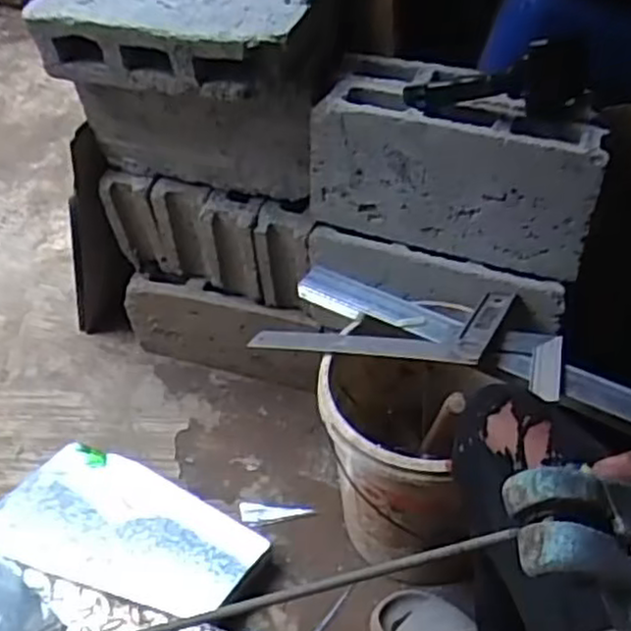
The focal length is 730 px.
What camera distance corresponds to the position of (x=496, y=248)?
103.7 centimetres

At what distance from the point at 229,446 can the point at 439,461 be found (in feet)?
1.87

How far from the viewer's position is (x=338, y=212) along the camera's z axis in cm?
111.4

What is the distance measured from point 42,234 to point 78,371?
52.0 centimetres

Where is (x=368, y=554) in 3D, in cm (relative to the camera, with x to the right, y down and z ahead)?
(8.1, 36.8, 110.5)

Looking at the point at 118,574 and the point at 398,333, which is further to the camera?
the point at 118,574

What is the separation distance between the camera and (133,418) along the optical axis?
138.5 centimetres

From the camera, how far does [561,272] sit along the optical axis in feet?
3.33

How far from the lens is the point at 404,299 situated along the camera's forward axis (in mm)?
1081

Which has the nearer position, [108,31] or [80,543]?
[108,31]

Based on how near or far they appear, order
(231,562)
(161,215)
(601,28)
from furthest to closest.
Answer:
(161,215) → (231,562) → (601,28)

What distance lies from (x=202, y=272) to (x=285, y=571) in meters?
0.55

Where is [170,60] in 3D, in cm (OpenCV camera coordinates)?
(-19.7, -34.8, 102.7)

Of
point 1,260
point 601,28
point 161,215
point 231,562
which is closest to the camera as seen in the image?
point 601,28

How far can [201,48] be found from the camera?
3.218 feet

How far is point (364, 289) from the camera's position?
1086mm

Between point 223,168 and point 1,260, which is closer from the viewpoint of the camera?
point 223,168

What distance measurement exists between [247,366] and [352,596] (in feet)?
1.69

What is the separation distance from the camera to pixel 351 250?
1.12m

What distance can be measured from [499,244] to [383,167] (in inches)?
7.82

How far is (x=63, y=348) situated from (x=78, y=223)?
1.105 ft

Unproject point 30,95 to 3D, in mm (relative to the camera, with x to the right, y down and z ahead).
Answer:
(-902, -697, 2410)

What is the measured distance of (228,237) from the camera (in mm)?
1238
